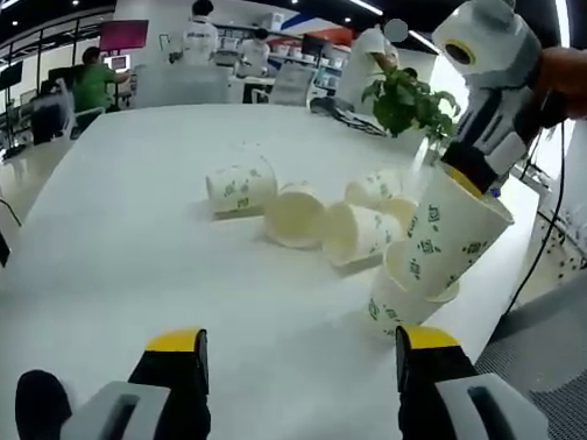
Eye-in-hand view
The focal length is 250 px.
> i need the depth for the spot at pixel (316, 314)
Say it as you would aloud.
Two hundred twenty-nine millimetres
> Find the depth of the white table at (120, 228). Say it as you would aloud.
Two hundred seventy-two millimetres
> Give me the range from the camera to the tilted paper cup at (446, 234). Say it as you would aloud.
One hundred thirty millimetres
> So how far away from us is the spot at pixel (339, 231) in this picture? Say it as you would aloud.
Two hundred seventy-nine millimetres
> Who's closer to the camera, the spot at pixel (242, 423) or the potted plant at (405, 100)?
The spot at pixel (242, 423)
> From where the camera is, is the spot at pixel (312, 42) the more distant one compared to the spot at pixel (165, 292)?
Yes
